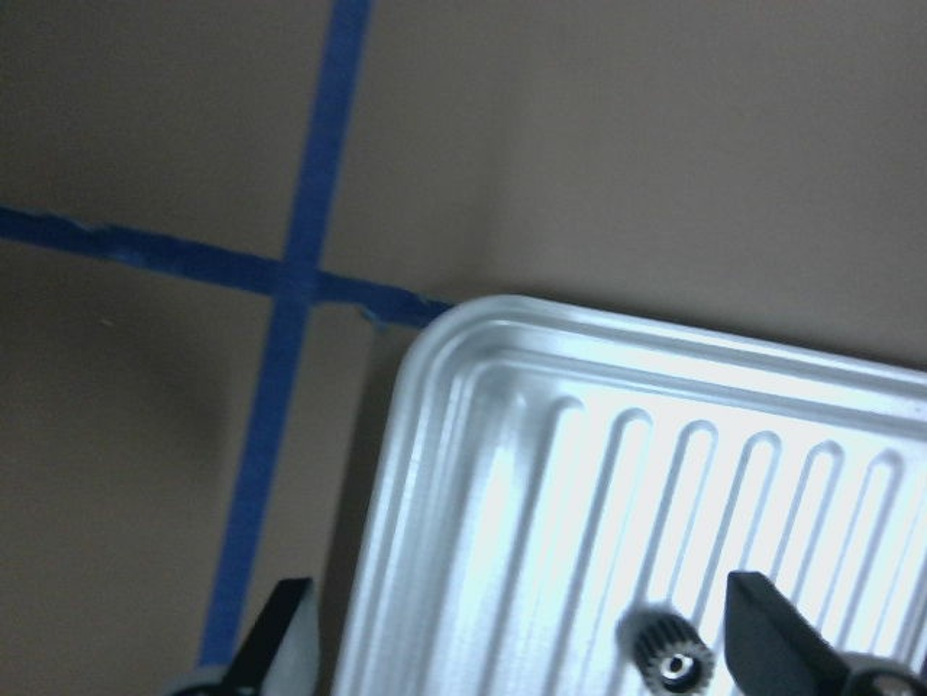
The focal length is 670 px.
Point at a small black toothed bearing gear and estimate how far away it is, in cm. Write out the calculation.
Pixel: (674, 660)
Endpoints: (633, 654), (711, 654)
Size in pixels = 711 - 633 = 78 px
Actual size: about 2.5 cm
Depth = focal length * actual size / size in pixels = 670 * 2.5 / 78 = 21.5 cm
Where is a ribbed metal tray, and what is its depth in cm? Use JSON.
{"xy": [584, 464], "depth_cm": 19.3}
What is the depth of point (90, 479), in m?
0.184
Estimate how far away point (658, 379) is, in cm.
19.1
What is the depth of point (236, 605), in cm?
19.5
